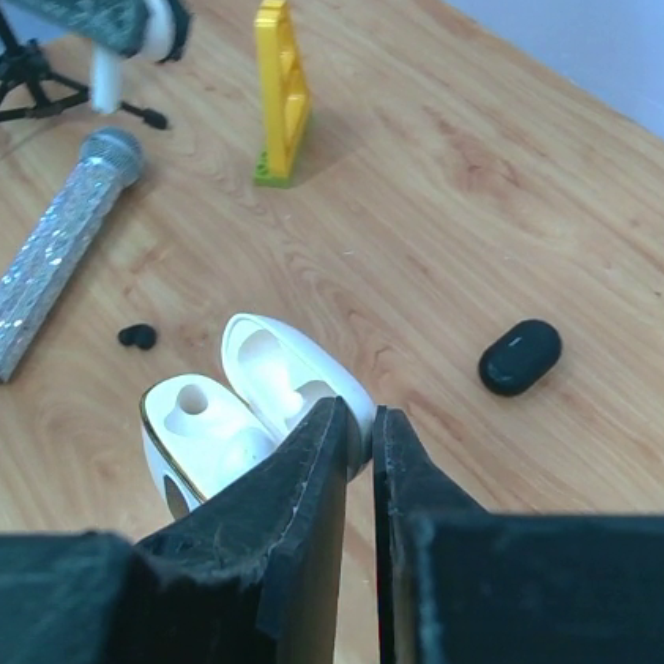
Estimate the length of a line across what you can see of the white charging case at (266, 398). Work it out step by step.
Actual size ~ 4.9 cm
Endpoints: (144, 437), (348, 372)
Apparent size = sqrt((348 - 144)**2 + (437 - 372)**2) = 214 px
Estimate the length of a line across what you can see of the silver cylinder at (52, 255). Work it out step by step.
Actual size ~ 3.8 cm
Endpoints: (27, 239), (73, 269)
Apparent size = sqrt((73 - 27)**2 + (269 - 239)**2) = 55 px
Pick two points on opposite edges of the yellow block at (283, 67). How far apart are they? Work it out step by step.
Actual size ~ 14.3 cm
Endpoints: (283, 0), (283, 186)
Apparent size = 186 - 0 = 186 px
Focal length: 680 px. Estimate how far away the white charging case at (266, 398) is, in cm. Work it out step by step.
Depth = focal length * actual size / apparent size = 680 * 4.9 / 214 = 15.6 cm
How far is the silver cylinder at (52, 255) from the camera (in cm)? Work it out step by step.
Depth = focal length * actual size / apparent size = 680 * 3.8 / 55 = 47.0 cm
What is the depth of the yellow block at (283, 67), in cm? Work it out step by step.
Depth = focal length * actual size / apparent size = 680 * 14.3 / 186 = 52.3 cm
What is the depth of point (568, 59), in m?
0.637
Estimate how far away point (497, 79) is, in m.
0.651
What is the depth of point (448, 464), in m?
0.445
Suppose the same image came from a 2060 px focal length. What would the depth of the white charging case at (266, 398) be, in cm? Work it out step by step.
Depth = focal length * actual size / apparent size = 2060 * 4.9 / 214 = 47.2 cm
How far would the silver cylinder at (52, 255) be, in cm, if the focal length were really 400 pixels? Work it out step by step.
Depth = focal length * actual size / apparent size = 400 * 3.8 / 55 = 27.6 cm
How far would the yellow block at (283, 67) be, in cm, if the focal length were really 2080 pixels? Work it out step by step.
Depth = focal length * actual size / apparent size = 2080 * 14.3 / 186 = 159.9 cm
